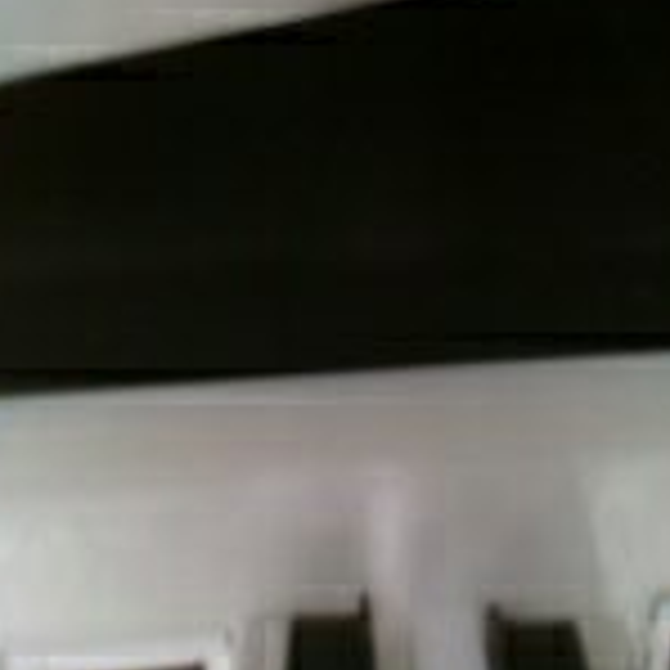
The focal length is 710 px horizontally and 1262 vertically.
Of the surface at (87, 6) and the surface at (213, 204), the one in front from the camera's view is the surface at (87, 6).
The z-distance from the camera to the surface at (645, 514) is 0.07 m.
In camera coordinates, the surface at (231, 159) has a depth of 0.08 m.
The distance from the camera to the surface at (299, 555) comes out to 0.07 m.
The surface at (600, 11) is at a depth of 0.08 m.
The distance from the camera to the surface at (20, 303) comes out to 0.09 m.
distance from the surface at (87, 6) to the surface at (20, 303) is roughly 0.03 m
